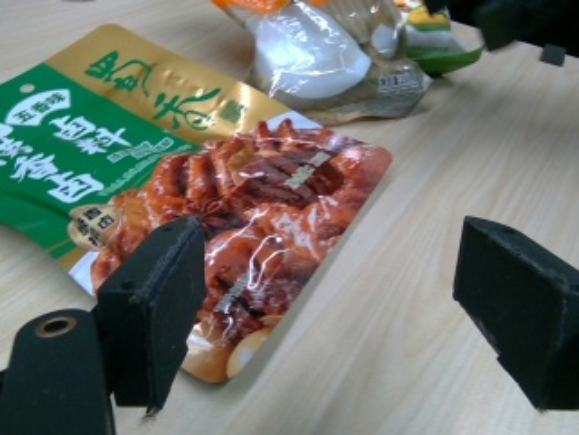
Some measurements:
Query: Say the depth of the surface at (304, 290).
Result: approximately 173 millimetres
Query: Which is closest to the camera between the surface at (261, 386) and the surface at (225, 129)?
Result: the surface at (261, 386)
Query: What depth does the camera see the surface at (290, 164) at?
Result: approximately 216 millimetres
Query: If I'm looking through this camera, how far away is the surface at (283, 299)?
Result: approximately 162 millimetres
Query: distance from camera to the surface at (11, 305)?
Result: approximately 159 millimetres
